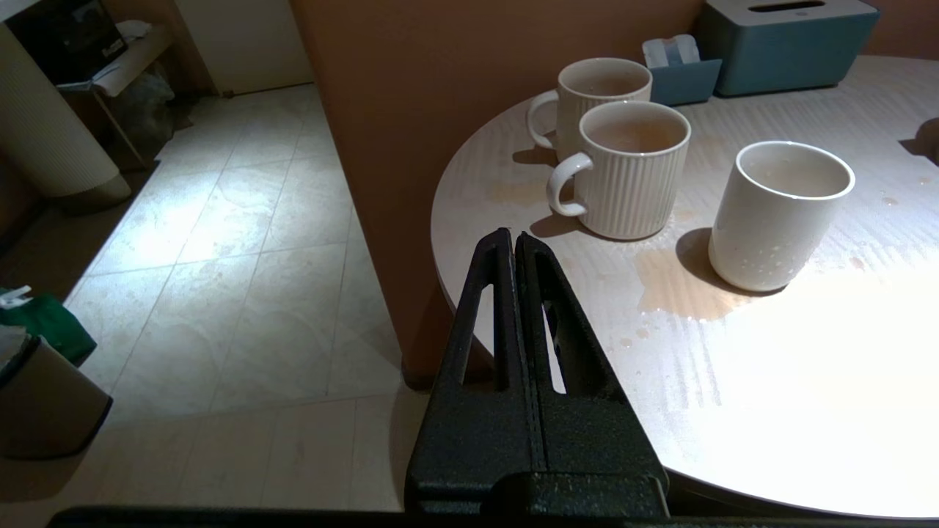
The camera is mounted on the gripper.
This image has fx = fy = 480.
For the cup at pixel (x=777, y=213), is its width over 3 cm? yep
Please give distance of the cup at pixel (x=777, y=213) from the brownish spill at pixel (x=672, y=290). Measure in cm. approximately 10.0 cm
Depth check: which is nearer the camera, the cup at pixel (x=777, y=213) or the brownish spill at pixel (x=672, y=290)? the cup
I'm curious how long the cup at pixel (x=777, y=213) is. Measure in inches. approximately 4.7 in
